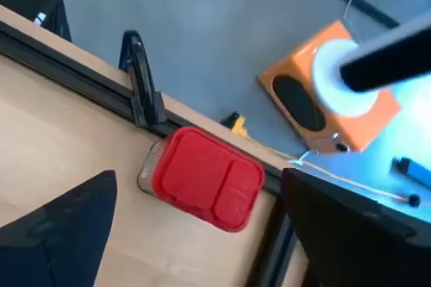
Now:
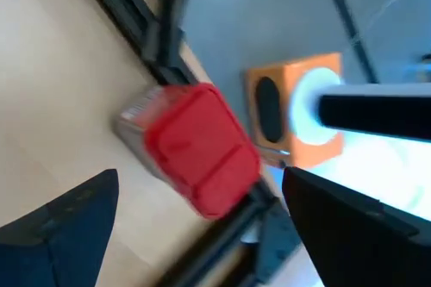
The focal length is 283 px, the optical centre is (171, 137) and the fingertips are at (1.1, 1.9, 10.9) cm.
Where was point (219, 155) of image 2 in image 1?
[220, 177]
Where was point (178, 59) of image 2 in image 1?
[165, 112]
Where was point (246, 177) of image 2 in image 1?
[251, 184]
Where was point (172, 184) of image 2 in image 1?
[193, 214]
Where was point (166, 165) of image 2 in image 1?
[177, 202]
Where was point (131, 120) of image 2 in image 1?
[146, 177]
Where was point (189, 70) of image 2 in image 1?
[178, 116]
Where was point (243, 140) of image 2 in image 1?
[236, 156]
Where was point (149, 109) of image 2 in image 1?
[154, 163]
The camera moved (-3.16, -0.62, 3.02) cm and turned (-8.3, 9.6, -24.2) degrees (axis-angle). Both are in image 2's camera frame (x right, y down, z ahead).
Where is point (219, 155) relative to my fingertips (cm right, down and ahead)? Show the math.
In image 1: (220, 177)
Lens distortion: small
Without the rotation = (220, 177) rotated by (8.3, -9.6, 24.2) degrees = (161, 143)
Disparity in x = 161 - 219 = -58 px
Pixels from centre = 161 - 171 = -10 px
Depth = (focal length × move right - pixels from centre × move ahead) / disparity = (283 × (-3.16) - (-10) × 3.02) / (-58) = (-894.28 - (-30.2)) / (-58) = -864.08 / (-58) = 14.9 cm
Right of the camera = (x - centre x) × depth / focal length = (219 - 171) × 14.9 / 283 = 2.5 cm
Down from the camera = (y - centre y) × depth / focal length = (155 - 137) × 14.9 / 283 = 0.9 cm
From the fingertips = (right, down, depth) - fingertips = (2.5, 0.9, 14.9) - (1.1, 1.9, 10.9) = (1.4, -1.0, 4.0) cm
Is that point where the fingertips would close? no
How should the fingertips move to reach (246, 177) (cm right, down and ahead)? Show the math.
In image 1: (251, 184)
Lens distortion: small
Without the rotation = (251, 184) rotated by (8.3, -9.6, 24.2) degrees = (185, 161)
Disparity in x = 185 - 246 = -61 px
Pixels from centre = 185 - 171 = 14 px
Depth = (focal length × move right - pixels from centre × move ahead) / disparity = (283 × (-3.16) - 14 × 3.02) / (-61) = (-894.28 - 42.28) / (-61) = -936.56 / (-61) = 15.4 cm
Right of the camera = (x - centre x) × depth / focal length = (246 - 171) × 15.4 / 283 = 4.1 cm
Down from the camera = (y - centre y) × depth / focal length = (177 - 137) × 15.4 / 283 = 2.2 cm
From the fingertips = (right, down, depth) - fingertips = (4.1, 2.2, 15.4) - (1.1, 1.9, 10.9) = (3.0, 0.3, 4.5) cm
Is that point where the fingertips would close? no
